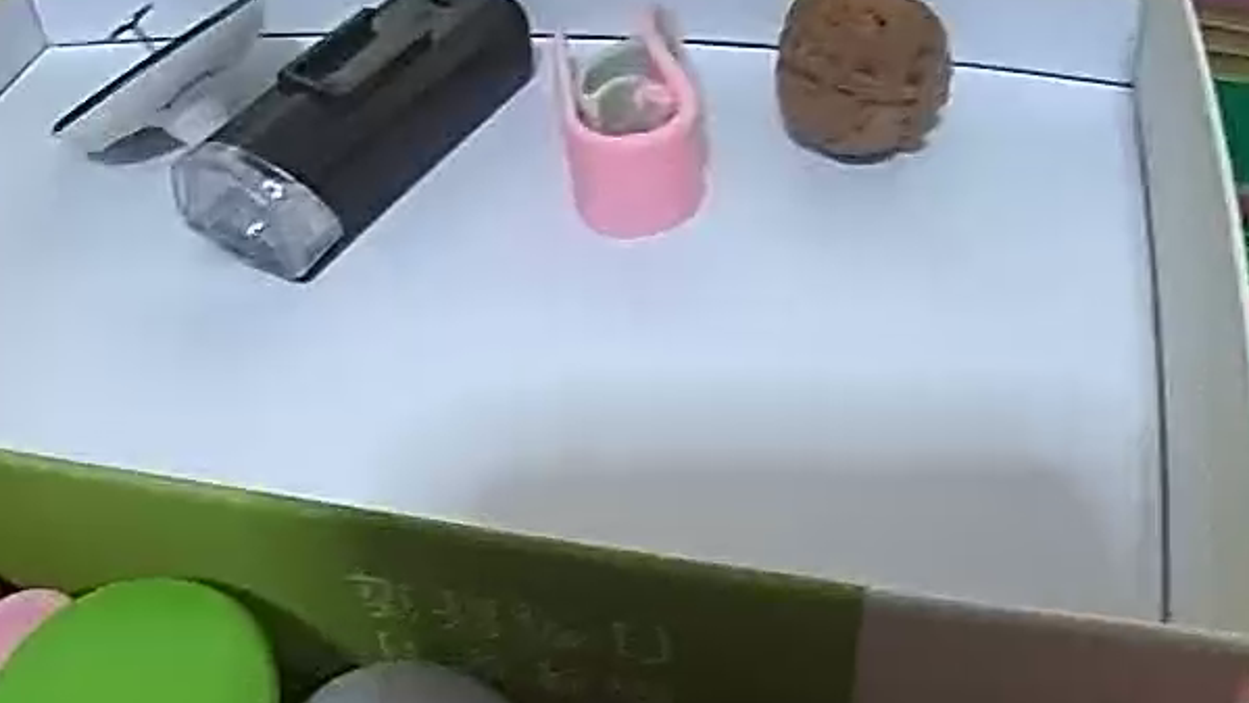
Tell me the width of the pink clip at x=628, y=113 in the real world. Tell me briefly. -> Approximately 22 mm.
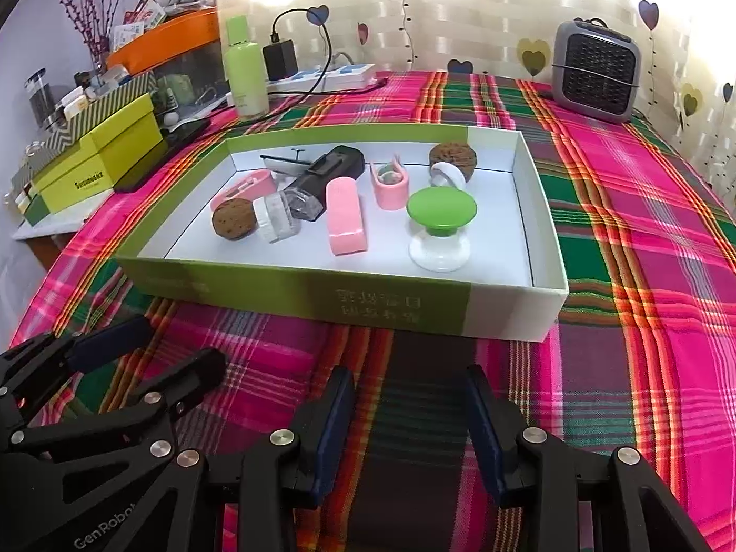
Tell me the width of the pink case at x=343, y=217 in the real world. Tell me briefly. -> Approximately 18 mm.
